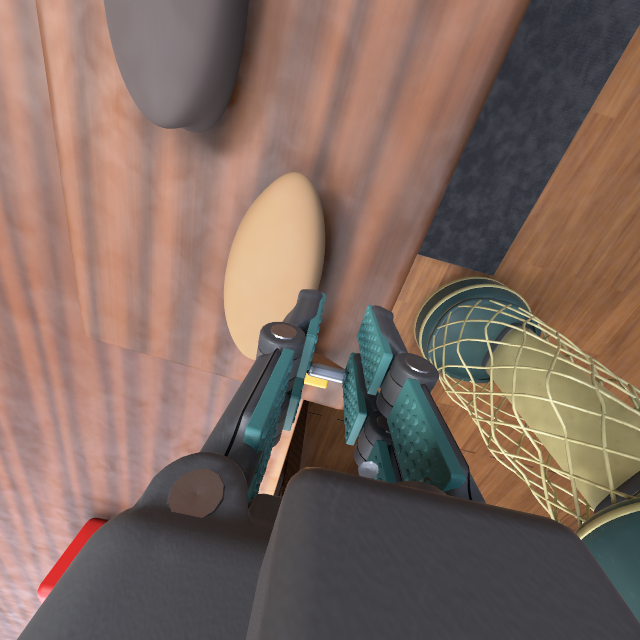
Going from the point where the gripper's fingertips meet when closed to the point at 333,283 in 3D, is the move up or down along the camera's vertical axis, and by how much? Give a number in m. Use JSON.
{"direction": "up", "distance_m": 0.056}

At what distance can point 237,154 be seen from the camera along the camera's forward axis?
0.780ft

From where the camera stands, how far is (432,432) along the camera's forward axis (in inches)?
2.76

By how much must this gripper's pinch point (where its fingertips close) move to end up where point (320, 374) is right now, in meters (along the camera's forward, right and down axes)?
(0.006, -0.007, 0.010)

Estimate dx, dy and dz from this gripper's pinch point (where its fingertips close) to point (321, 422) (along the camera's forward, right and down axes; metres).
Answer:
(1.885, 0.004, 0.739)

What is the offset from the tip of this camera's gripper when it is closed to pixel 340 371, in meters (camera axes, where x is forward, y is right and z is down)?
(0.007, 0.004, 0.008)

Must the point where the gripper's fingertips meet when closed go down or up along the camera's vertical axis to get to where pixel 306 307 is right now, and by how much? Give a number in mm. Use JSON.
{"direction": "up", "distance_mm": 24}

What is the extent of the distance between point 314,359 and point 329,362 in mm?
14

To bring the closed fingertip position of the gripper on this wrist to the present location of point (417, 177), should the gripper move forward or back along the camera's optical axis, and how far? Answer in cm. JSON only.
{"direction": "forward", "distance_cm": 9.8}

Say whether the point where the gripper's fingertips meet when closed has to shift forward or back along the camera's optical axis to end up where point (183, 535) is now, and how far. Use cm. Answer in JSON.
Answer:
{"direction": "back", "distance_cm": 9.8}

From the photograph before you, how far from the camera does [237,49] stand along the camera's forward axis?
0.191m

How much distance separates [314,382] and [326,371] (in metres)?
0.127

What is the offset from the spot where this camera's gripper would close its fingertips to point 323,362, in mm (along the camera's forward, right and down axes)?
(20, -5, 6)

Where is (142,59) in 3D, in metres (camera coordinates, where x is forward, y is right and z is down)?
(0.176, -0.114, -0.168)

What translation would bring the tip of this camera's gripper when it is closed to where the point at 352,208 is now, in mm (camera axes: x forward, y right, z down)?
(113, 23, -120)

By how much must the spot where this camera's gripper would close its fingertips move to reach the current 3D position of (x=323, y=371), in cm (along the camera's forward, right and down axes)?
(0.6, -0.5, 0.8)

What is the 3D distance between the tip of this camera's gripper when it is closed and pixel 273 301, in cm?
12.3

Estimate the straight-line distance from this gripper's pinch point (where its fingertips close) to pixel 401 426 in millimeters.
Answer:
55

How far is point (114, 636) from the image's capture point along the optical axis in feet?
0.092
